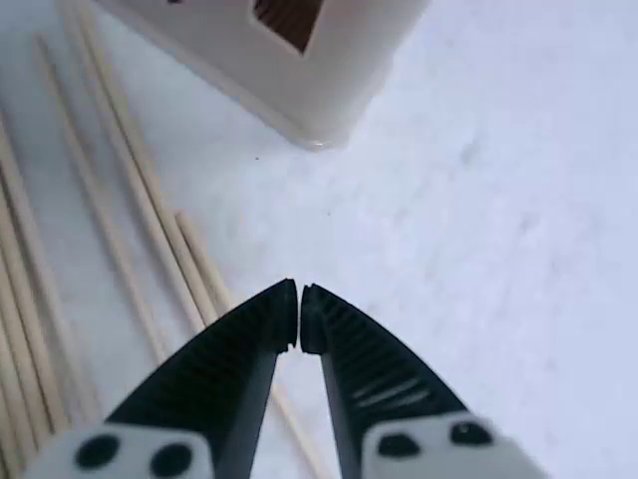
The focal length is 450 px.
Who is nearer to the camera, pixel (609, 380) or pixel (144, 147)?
Comparing pixel (609, 380) and pixel (144, 147), the smaller distance from the camera belongs to pixel (144, 147).
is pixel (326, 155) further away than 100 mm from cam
yes
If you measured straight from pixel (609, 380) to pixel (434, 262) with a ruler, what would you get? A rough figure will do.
The straight-line distance between pixel (609, 380) and pixel (434, 262) is 111 mm.
